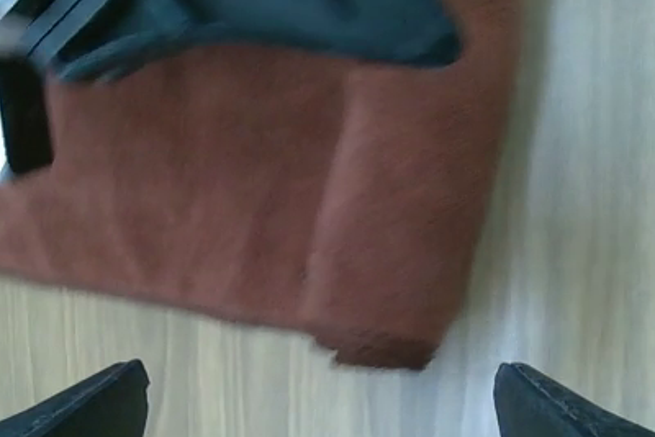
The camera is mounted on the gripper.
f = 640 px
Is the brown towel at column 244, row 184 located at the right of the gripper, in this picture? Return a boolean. false
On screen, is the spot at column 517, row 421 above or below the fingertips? below
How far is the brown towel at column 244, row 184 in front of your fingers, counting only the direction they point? 13.0 centimetres
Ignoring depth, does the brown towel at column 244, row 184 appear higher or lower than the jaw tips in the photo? higher
